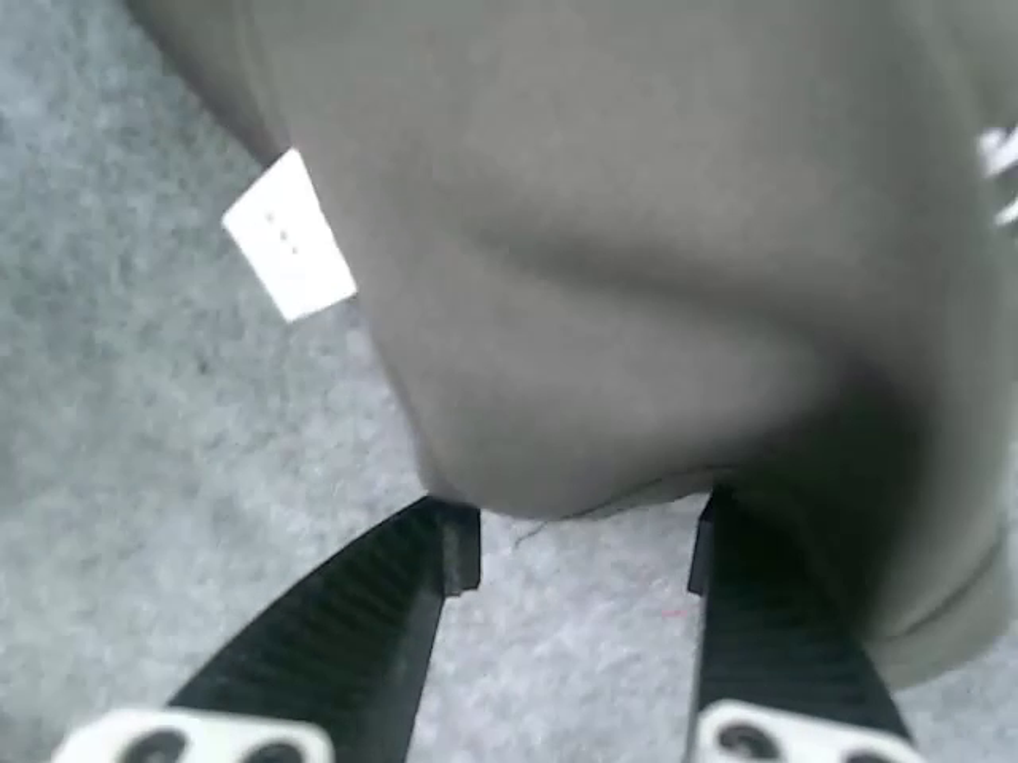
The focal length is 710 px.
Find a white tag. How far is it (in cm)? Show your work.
Pixel: (277, 223)
Opposite edges: (257, 179), (314, 312)
Apparent size = √((314 - 257)² + (312 - 179)²) = 145 px
Real size ≈ 2.5 cm
Distance from the camera = focal length · real size / apparent size = 710 · 2.5 / 145 = 12.2 cm
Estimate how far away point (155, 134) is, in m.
0.120
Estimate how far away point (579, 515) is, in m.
0.152
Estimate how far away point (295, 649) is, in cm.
8.9
